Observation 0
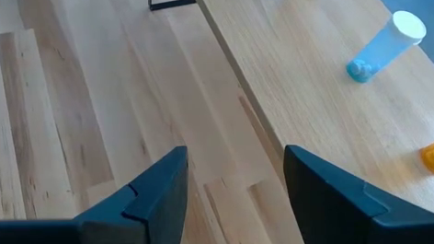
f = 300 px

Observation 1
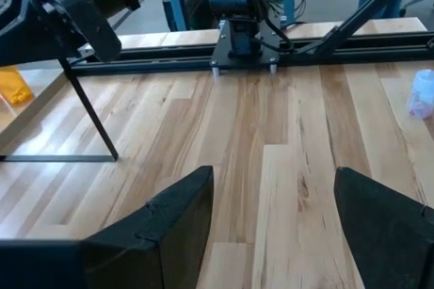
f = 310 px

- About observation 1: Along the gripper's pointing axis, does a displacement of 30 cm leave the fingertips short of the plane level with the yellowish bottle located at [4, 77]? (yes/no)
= No
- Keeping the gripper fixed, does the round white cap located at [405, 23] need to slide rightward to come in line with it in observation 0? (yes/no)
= No
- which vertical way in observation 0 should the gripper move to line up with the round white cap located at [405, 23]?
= up
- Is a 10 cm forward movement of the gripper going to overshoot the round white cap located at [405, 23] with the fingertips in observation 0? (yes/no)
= No
